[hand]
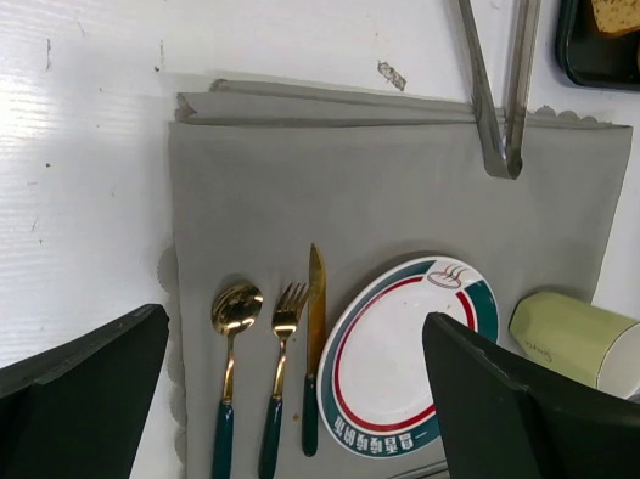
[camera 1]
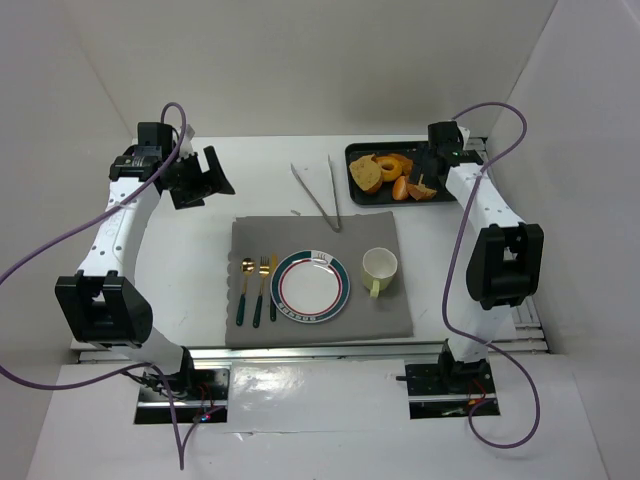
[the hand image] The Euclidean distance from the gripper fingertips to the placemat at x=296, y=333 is 0.249 m.
